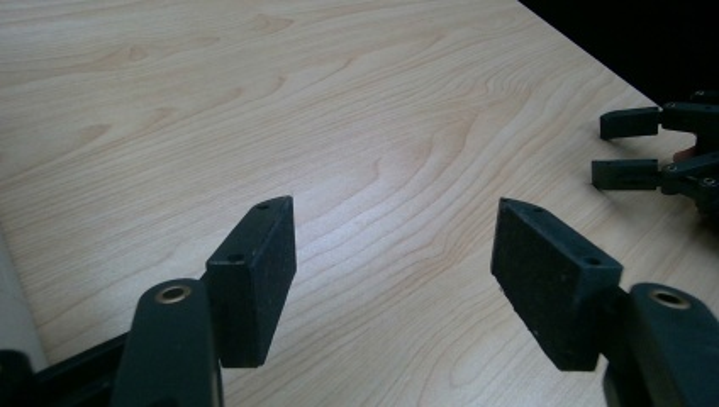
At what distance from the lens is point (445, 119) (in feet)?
0.942

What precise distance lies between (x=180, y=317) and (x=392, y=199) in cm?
17.9

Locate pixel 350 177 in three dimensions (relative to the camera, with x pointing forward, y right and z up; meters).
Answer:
(0.233, -0.006, 0.017)

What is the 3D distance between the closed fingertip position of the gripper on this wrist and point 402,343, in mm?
94

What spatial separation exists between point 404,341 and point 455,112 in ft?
0.617

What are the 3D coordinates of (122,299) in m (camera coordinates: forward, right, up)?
(0.165, -0.107, -0.043)

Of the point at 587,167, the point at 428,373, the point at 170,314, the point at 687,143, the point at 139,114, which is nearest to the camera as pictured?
the point at 170,314

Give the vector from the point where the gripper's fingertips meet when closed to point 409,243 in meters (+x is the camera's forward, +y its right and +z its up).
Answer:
(0.103, 0.020, -0.016)

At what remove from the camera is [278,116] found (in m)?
0.249

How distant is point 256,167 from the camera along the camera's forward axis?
0.726 feet

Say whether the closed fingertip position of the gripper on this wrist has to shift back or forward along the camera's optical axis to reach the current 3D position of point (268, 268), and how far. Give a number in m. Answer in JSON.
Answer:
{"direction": "back", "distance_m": 0.034}

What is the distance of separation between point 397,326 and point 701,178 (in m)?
0.216

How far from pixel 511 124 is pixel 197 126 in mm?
239

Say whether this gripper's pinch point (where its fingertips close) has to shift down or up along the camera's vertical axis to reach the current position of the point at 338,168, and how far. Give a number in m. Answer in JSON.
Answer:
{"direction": "up", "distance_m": 0.030}

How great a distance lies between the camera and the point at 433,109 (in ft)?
0.953

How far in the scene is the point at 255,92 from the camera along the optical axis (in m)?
0.255

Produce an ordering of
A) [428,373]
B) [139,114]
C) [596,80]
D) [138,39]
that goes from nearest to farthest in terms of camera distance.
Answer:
1. [428,373]
2. [139,114]
3. [138,39]
4. [596,80]

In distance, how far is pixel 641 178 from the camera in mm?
255

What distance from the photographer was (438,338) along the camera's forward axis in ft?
0.619

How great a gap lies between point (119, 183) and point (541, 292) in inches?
8.09

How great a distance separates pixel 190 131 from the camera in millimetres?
225

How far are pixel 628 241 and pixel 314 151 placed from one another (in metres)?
0.230

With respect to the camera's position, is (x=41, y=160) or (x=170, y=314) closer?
(x=170, y=314)

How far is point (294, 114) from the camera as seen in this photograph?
0.253m

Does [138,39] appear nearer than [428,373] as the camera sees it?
No

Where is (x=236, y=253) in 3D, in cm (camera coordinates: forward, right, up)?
(7.3, -2.5, -1.0)

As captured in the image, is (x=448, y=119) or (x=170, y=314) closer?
(x=170, y=314)
